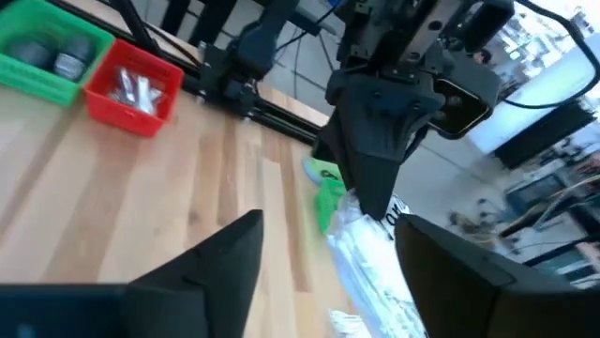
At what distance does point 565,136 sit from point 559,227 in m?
1.363

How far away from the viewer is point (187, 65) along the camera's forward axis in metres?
0.633

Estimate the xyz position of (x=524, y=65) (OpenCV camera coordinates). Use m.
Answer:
(2.833, -1.331, 3.809)

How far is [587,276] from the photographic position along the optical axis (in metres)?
2.627

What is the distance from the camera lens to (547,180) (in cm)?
362.1

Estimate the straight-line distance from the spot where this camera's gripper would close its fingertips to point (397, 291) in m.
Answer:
0.062

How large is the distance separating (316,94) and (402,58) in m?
3.049

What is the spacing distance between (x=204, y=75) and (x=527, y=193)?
171.38 inches

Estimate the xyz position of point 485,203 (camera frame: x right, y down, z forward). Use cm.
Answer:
(245.9, 43.6, 402.5)

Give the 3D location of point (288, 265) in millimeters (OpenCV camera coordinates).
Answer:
(-20, 154, 494)

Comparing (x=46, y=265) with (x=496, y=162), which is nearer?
(x=46, y=265)

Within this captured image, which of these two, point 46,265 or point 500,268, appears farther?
point 46,265

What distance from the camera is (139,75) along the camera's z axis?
0.522 metres

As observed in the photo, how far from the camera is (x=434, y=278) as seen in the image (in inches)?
3.12

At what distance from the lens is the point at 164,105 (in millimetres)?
505

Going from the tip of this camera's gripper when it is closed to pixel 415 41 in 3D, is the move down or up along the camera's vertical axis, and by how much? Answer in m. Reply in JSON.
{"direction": "up", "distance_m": 0.088}

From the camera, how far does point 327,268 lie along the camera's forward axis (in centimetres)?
54.1

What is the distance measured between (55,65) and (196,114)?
0.220 metres

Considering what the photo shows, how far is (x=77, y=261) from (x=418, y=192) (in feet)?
10.712

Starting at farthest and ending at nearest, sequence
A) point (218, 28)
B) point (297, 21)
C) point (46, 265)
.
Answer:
point (297, 21) → point (218, 28) → point (46, 265)

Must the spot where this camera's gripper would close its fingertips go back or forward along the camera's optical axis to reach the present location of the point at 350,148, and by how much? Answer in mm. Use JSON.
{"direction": "forward", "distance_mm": 74}

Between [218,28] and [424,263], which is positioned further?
[218,28]

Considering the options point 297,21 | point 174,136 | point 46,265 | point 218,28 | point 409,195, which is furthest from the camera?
point 409,195

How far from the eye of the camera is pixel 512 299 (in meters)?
0.054

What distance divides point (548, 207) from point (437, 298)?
162.86 inches

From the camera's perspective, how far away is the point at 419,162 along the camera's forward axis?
3.733 m

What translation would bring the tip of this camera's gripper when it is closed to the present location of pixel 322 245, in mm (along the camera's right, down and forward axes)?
(29, 121, 459)
